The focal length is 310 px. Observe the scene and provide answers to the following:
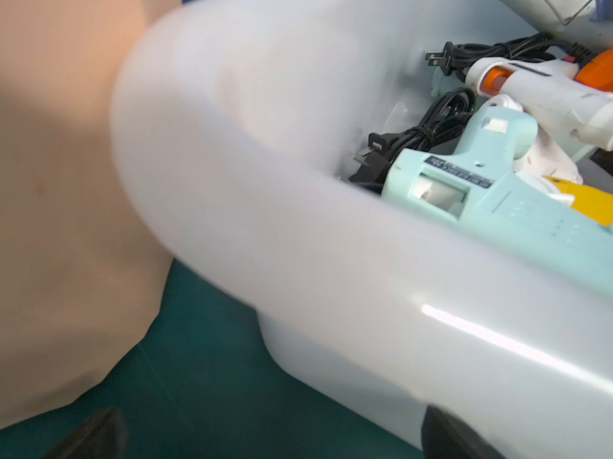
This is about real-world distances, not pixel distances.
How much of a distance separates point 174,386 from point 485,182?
15.4 cm

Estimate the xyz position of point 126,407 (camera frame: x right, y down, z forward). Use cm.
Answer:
(-7.8, 7.1, 12.4)

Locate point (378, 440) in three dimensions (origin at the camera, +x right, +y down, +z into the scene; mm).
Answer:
(31, 88, 138)

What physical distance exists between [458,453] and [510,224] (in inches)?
2.87

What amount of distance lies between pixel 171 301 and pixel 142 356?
0.03 metres

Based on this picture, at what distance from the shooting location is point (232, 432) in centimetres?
12.7

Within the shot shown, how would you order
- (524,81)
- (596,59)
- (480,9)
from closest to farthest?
(524,81)
(596,59)
(480,9)

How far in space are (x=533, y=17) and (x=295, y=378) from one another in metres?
0.32

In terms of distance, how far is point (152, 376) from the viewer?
0.13 meters

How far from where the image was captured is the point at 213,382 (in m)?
0.14

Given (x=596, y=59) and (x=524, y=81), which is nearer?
(x=524, y=81)

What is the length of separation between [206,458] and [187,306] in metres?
0.06

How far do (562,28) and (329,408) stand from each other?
305 millimetres

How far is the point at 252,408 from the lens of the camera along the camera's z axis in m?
0.13

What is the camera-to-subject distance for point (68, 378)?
0.11 m

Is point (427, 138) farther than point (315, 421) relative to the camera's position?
Yes

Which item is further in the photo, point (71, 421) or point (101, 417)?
point (71, 421)

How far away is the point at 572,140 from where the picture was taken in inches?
7.56

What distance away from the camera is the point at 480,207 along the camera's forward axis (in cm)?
12.0

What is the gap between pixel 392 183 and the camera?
0.13 meters

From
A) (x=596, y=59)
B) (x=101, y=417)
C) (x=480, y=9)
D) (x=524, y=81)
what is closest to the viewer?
(x=101, y=417)

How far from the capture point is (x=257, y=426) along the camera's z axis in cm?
13.1

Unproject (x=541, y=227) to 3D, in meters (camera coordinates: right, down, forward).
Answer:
(0.080, -0.001, 0.115)
